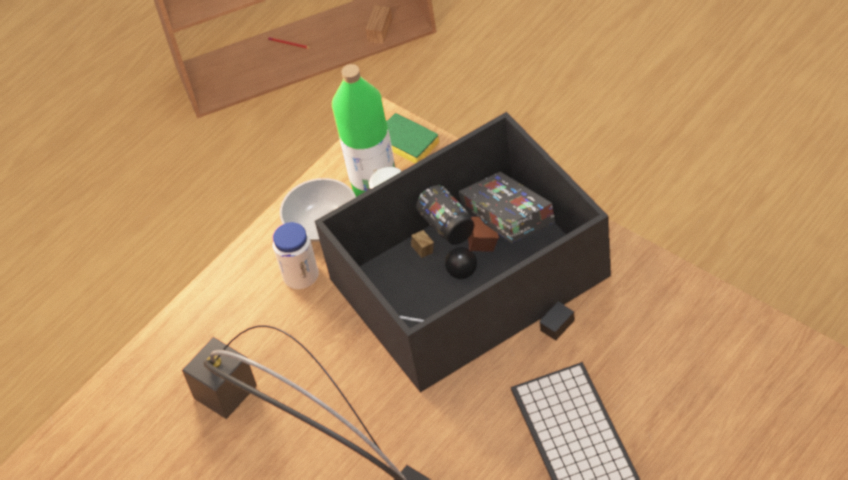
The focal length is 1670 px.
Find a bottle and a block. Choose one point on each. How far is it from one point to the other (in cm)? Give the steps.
Bottle: at (361, 129), depth ≈ 291.6 cm
Block: at (557, 321), depth ≈ 283.7 cm
Gap across the image ≈ 47.2 cm
Depth gap = 291.6 - 283.7 = 7.9 cm
Distance = sqrt(gap across the image^2 + depth gap^2) = sqrt(47.2^2 + 7.9^2) = 47.9 cm
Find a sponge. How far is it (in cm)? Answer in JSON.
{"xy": [410, 138], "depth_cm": 313.6}
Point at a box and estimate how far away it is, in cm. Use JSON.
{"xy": [507, 207], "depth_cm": 286.3}
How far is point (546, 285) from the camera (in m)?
2.817
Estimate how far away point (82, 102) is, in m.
4.385
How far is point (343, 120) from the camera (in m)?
2.908
